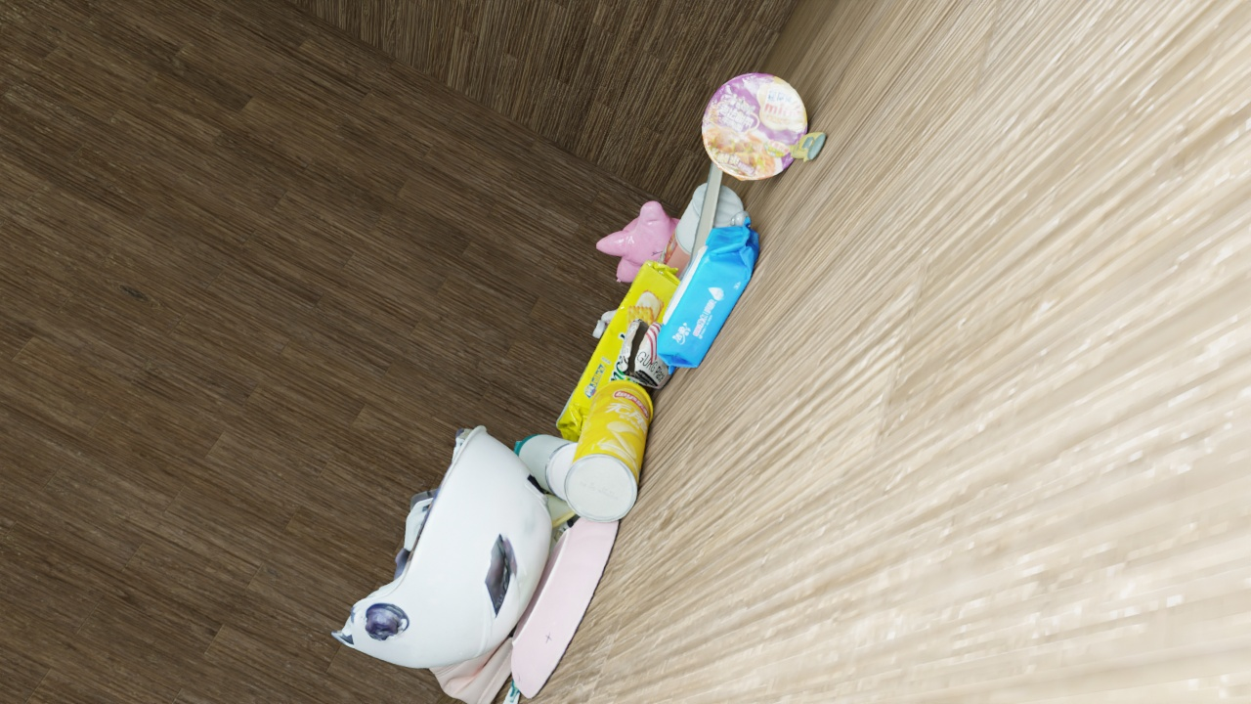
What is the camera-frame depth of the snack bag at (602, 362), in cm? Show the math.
Edge pixels: (666, 265), (557, 429)
Real span across the line of sight ≈ 24.6 cm
Apparent span = √((666 − 557)² + (429 − 265)²) = 197 px
Focal length ≈ 900 px
Depth = focal length × real span ÷ apparent span = 900 × 24.6 ÷ 197 = 112.4 cm
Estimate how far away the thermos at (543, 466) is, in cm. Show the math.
Edge pixels: (555, 436), (544, 490)
Real span across the line of sight ≈ 6.7 cm
Apparent span = √((555 − 544)² + (490 − 436)²) = 55 px
Depth = focal length × real span ÷ apparent span = 900 × 6.7 ÷ 55 = 109.6 cm
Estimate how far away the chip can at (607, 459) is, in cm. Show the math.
Edge pixels: (623, 380), (596, 521)
Real span across the line of sight ≈ 14.8 cm
Apparent span = √((623 − 596)² + (521 − 380)²) = 144 px
Depth = focal length × real span ÷ apparent span = 900 × 14.8 ÷ 144 = 92.5 cm
